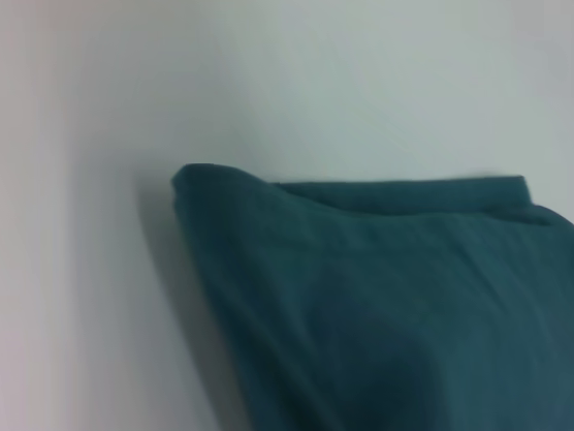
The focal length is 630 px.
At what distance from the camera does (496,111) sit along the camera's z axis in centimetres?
40.3

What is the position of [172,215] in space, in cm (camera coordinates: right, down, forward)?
(-4.2, 0.0, 23.3)

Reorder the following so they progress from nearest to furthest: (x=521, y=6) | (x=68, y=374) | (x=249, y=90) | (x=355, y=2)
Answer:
(x=68, y=374), (x=249, y=90), (x=355, y=2), (x=521, y=6)

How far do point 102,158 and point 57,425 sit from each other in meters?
0.091

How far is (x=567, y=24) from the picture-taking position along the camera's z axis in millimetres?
521

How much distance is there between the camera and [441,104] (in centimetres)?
36.8

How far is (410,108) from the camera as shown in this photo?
1.144ft

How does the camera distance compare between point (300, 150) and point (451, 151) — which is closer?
point (300, 150)

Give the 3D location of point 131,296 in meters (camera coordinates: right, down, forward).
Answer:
(-0.053, 0.027, 0.212)

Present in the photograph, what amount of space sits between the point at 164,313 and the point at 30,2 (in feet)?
0.404

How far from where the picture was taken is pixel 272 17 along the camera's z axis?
0.306m

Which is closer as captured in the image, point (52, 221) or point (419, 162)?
point (52, 221)

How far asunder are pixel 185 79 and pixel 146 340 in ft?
0.363

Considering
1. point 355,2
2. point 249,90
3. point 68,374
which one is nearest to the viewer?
point 68,374

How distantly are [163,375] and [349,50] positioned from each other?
20.2 centimetres

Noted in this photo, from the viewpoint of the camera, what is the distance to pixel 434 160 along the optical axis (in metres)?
0.344

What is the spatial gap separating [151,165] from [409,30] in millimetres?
207

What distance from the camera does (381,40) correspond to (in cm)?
35.4

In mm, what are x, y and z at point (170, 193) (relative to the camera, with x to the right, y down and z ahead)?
(-44, -8, 236)

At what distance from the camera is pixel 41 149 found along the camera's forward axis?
0.695 feet

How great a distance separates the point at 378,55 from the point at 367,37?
11 millimetres

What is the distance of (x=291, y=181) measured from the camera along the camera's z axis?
0.275 metres

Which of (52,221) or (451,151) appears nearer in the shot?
(52,221)
